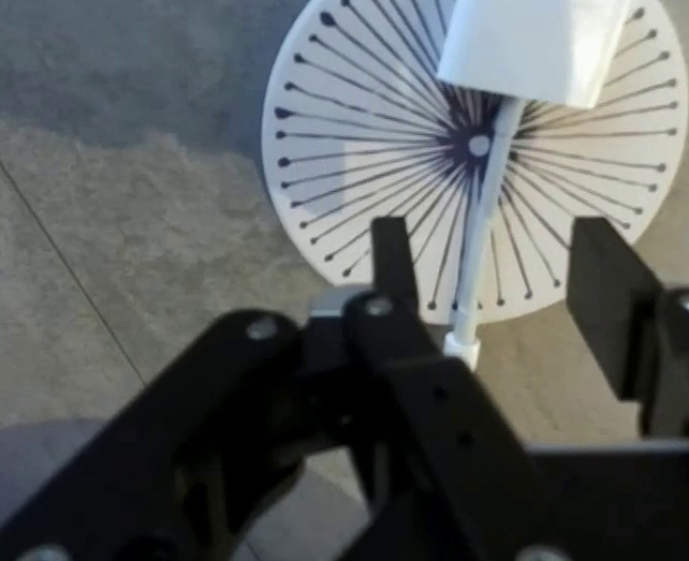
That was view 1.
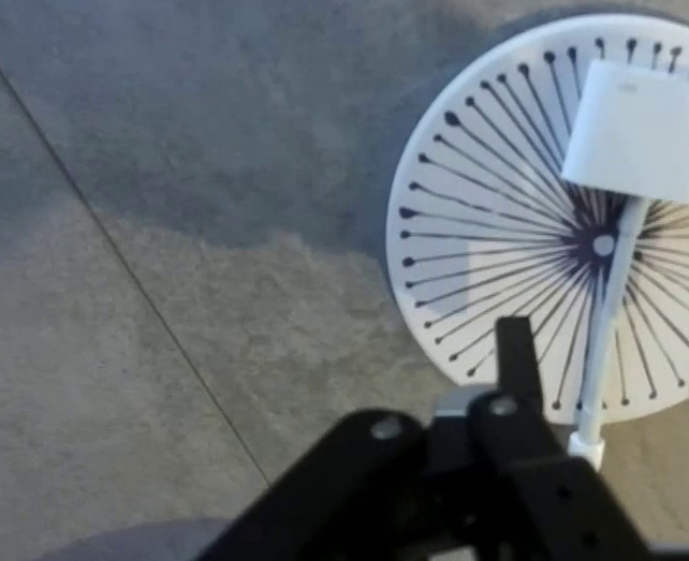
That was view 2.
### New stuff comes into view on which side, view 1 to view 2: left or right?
left

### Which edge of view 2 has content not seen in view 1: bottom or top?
top

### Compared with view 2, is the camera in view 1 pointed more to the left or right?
right

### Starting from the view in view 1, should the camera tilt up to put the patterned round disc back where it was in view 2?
yes

